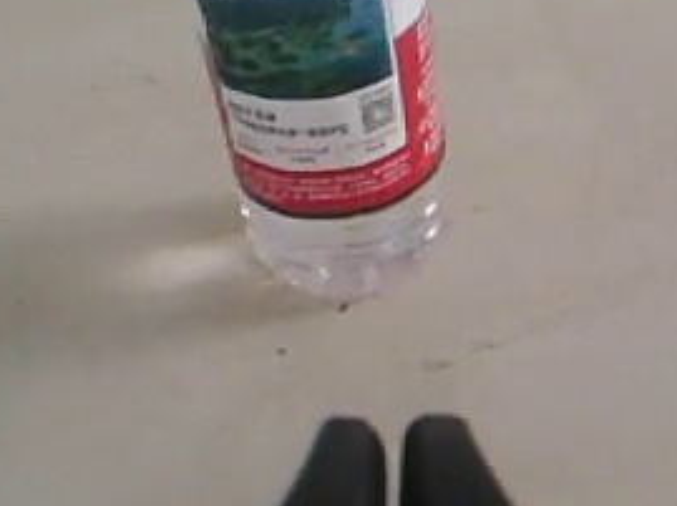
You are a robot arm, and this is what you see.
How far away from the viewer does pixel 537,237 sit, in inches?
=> 14.9in
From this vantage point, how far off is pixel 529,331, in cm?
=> 35.0cm
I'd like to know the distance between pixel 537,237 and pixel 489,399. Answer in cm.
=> 6.6cm
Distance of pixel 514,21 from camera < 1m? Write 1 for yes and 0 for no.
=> 1
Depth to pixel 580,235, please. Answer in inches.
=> 14.8in
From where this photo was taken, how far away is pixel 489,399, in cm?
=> 33.4cm
